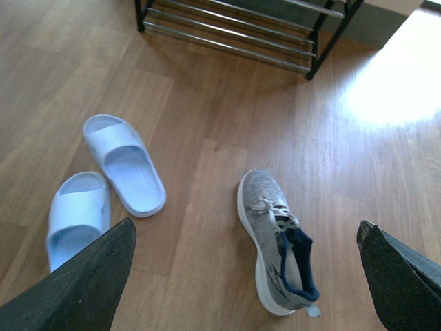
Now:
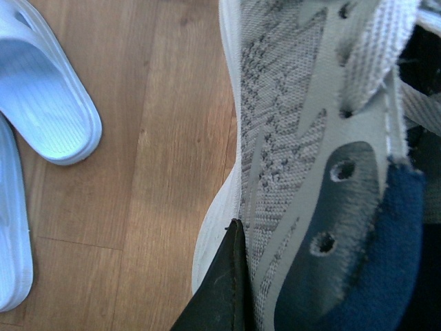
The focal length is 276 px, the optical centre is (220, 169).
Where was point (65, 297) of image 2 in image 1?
[125, 308]
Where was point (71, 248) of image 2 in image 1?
[134, 272]
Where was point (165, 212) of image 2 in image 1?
[198, 253]
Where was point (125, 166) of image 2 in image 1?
[176, 222]
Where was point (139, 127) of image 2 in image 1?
[187, 200]
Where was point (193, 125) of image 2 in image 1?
[218, 203]
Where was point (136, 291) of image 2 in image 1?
[175, 305]
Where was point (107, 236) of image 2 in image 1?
[159, 265]
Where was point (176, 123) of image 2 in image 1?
[209, 201]
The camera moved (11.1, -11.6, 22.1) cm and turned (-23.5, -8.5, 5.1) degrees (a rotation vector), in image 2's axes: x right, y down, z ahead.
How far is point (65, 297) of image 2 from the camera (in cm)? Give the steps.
In image 1: (125, 308)
Lens distortion: small
Corrected for the turn = (125, 308) rotated by (23.5, 8.5, -5.1) degrees = (183, 187)
Disparity in x = 183 - 65 = 118 px
Pixels from centre = 183 - 220 = -37 px
Depth = (focal length * move right - pixels from centre * move ahead) / disparity = (276 * 11.1 - (-37) * 22.1) / 118 = (3063.6 - (-817.7)) / 118 = 3881.3 / 118 = 32.9 cm
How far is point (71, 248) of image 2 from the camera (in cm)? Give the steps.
In image 1: (134, 272)
Lens distortion: small
Corrected for the turn = (134, 272) rotated by (23.5, 8.5, -5.1) degrees = (185, 158)
Disparity in x = 185 - 71 = 114 px
Pixels from centre = 185 - 220 = -35 px
Depth = (focal length * move right - pixels from centre * move ahead) / disparity = (276 * 11.1 - (-35) * 22.1) / 114 = (3063.6 - (-773.5)) / 114 = 3837.1 / 114 = 33.7 cm
